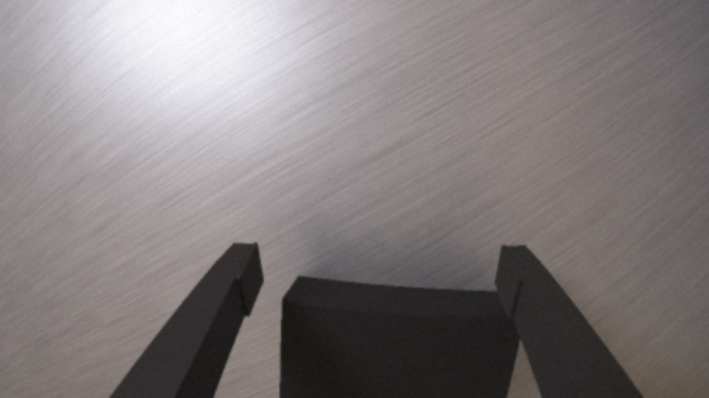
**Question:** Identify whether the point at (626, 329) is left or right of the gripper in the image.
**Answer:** right

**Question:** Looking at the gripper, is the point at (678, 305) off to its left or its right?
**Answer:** right

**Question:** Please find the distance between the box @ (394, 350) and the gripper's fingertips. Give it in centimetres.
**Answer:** approx. 3 centimetres

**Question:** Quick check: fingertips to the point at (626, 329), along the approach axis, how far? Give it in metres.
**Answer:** approx. 0.01 metres

